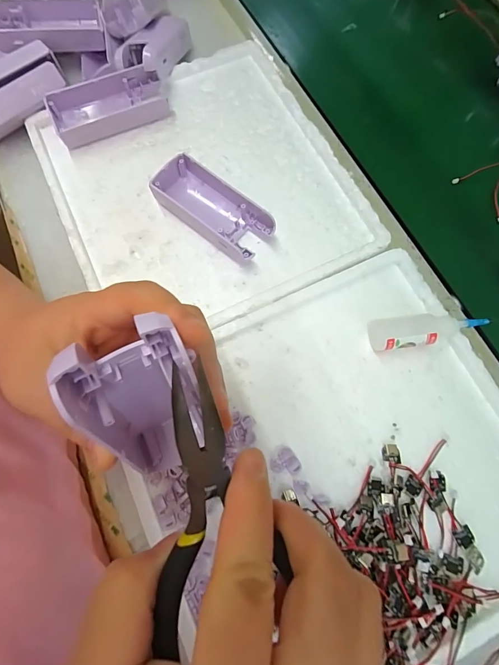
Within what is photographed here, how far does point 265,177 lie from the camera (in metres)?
0.32

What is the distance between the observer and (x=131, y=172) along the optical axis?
1.051 feet

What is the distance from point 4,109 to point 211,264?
0.25 meters

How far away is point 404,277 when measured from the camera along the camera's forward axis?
0.29 m

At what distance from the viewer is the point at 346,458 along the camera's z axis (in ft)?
0.85

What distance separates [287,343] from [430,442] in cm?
12.6

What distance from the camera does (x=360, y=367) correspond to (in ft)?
0.91

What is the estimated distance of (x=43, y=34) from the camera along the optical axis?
32.2cm

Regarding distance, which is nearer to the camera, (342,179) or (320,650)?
(320,650)

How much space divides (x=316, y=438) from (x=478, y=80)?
46.8 centimetres

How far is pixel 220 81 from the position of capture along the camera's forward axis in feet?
1.15

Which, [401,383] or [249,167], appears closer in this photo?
[401,383]

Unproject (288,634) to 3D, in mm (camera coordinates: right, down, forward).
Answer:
(12, 92, 114)

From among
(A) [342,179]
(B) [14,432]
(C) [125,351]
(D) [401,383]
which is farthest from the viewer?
(A) [342,179]

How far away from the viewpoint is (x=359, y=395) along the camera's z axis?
273mm

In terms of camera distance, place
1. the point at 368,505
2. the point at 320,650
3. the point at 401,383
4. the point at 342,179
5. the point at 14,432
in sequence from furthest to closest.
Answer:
the point at 342,179, the point at 401,383, the point at 368,505, the point at 14,432, the point at 320,650

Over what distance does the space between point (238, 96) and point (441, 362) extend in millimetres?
320

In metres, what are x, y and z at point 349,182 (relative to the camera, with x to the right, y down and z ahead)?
(0.091, -0.138, 0.312)

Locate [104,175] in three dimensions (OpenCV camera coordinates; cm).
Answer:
(-13.7, -15.0, 32.1)

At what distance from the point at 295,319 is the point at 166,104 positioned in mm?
242

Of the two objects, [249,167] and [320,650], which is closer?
[320,650]

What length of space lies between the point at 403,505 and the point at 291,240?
0.726 feet

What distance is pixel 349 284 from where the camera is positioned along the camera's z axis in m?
0.29
